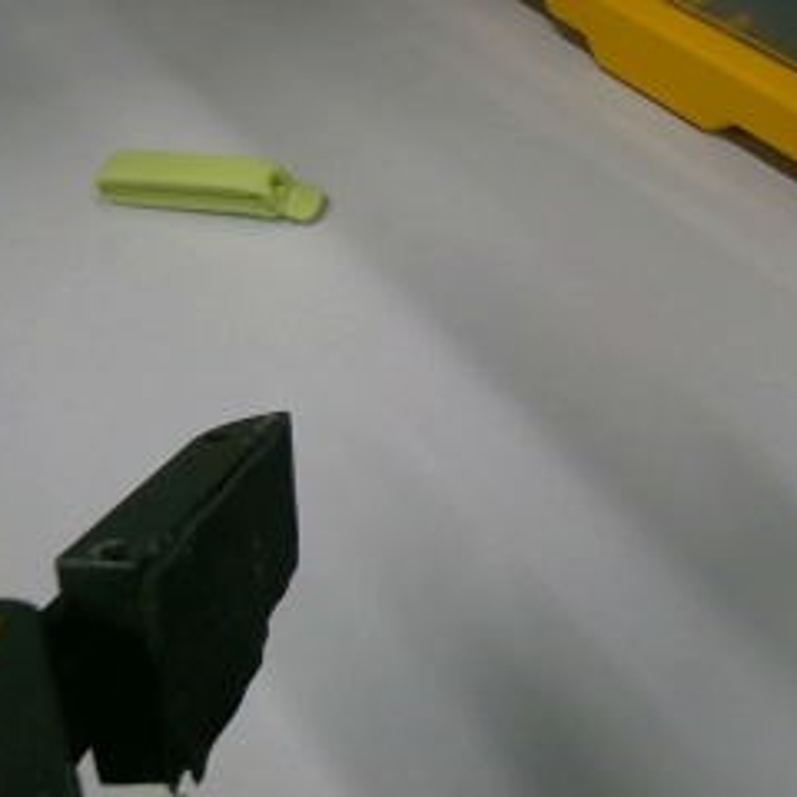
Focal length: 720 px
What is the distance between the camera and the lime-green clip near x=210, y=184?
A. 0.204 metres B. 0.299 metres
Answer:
A.
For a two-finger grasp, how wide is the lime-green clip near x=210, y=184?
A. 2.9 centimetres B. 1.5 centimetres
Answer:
B.
